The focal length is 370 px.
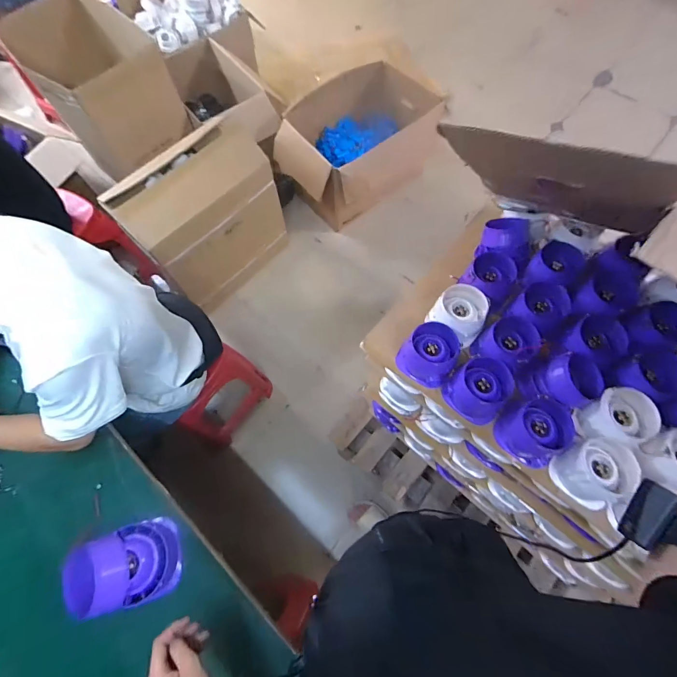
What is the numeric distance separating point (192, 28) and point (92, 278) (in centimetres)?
185.5

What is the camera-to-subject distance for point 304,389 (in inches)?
60.62

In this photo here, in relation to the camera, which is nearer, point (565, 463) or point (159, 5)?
point (565, 463)

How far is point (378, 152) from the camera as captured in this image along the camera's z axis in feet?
5.201

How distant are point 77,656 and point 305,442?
0.967m

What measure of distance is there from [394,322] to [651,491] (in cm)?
68.6

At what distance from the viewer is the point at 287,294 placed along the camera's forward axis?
172.7cm

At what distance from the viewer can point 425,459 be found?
4.174ft

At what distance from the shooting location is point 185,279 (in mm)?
1386

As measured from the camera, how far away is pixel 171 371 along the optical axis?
88.9 centimetres

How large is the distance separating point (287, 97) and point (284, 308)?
4.987 feet

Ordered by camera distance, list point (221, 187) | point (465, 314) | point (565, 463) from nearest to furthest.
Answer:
point (565, 463) < point (465, 314) < point (221, 187)

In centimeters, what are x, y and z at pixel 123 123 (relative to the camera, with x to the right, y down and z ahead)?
(-84.9, -84.8, 144.7)

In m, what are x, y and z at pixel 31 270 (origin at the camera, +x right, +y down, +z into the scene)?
(-0.476, -0.105, 0.568)

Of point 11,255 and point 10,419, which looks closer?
point 11,255

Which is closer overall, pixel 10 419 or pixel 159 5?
pixel 10 419

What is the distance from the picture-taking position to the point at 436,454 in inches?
46.64

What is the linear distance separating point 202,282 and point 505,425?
116.7cm

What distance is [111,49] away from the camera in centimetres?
159.9

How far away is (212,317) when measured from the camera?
159.8cm

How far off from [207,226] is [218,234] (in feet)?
0.168

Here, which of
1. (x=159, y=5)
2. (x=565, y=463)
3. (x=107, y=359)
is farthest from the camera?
(x=159, y=5)

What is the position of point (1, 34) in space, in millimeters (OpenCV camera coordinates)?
(-1262, -1139, 1371)
